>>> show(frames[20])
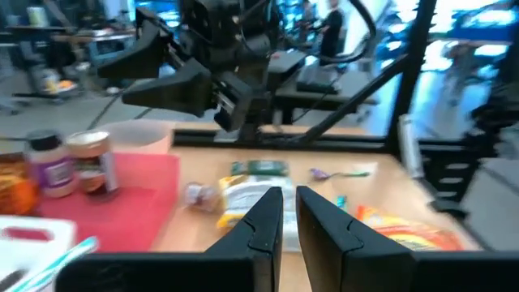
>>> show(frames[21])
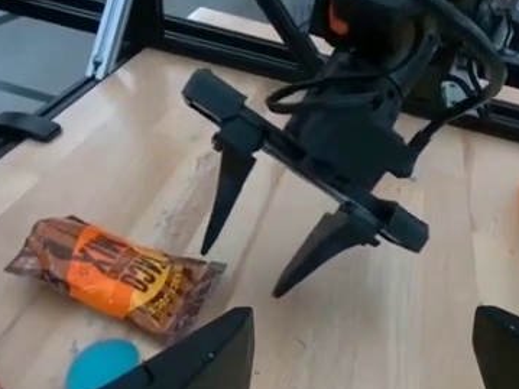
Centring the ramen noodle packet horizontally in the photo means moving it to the right.
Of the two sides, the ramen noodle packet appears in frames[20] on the right.
